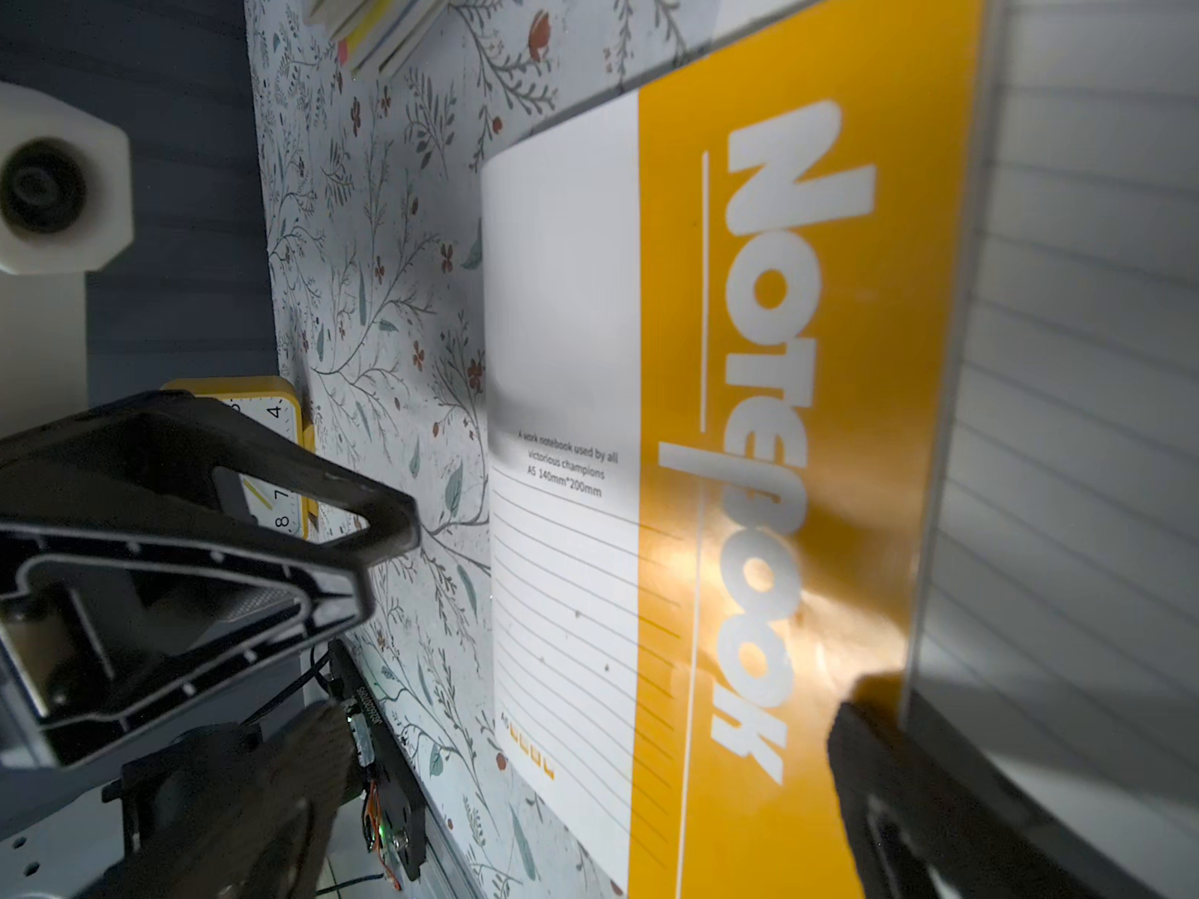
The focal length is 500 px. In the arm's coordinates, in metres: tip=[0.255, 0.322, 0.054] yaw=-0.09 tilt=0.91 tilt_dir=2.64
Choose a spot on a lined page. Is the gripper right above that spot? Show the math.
Lined page: at (1127, 644)
Spot straight below the gripper: (731, 646)
Offset right in the picture ≈ 0.064 m
Offset up in the picture ≈ 0.027 m
Picture right, in the arm's axes = (cos(yaw), sin(yaw)) = (cos(-0.09), sin(-0.09)) = (0.996, -0.090)
Picture up, in the arm's axes = (-sin(yaw), cos(yaw)) = (0.090, 0.996)
Move = offset right × picture right + offset up × picture up = 0.064 × (0.996, -0.090) + 0.027 × (0.090, 0.996) = (0.066, 0.021) m
New position = tip + move = (0.255, 0.322) + (0.066, 0.021) = (0.321, 0.343) m
Length of the move = √(0.066² + 0.021²) = 0.069 m
Lined up (within 0.02 m)? 0.069 ≥ 0.02, so no
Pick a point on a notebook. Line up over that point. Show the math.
Notebook: at (722, 229)
Spot straight below the gripper: (731, 646)
Offset right in the picture ≈ -0.004 m
Offset up in the picture ≈ 0.091 m
Picture right, in the arm's axes = (cos(yaw), sin(yaw)) = (cos(-0.09), sin(-0.09)) = (0.996, -0.090)
Picture up, in the arm's axes = (-sin(yaw), cos(yaw)) = (0.090, 0.996)
Move = offset right × picture right + offset up × picture up = -0.004 × (0.996, -0.090) + 0.091 × (0.090, 0.996) = (0.004, 0.091) m
New position = tip + move = (0.255, 0.322) + (0.004, 0.091) = (0.259, 0.413) m
Length of the move = √(0.004² + 0.091²) = 0.091 m
Lined up already (within 0.02 m)? 0.091 ≥ 0.02, so no
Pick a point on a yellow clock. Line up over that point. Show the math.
Yellow clock: at (262, 398)
Spot straight below the gripper: (731, 646)
Offset right in the picture ≈ -0.431 m
Offset up in the picture ≈ 0.036 m
Picture right, in the arm's axes = (cos(yaw), sin(yaw)) = (cos(-0.09), sin(-0.09)) = (0.996, -0.090)
Picture up, in the arm's axes = (-sin(yaw), cos(yaw)) = (0.090, 0.996)
Move = offset right × picture right + offset up × picture up = -0.431 × (0.996, -0.090) + 0.036 × (0.090, 0.996) = (-0.426, 0.075) m
New position = tip + move = (0.255, 0.322) + (-0.426, 0.075) = (-0.171, 0.397) m
Length of the move = √((-0.426)² + 0.075²) = 0.433 m
Lined up already (within 0.02 m)? 0.433 ≥ 0.02, so no
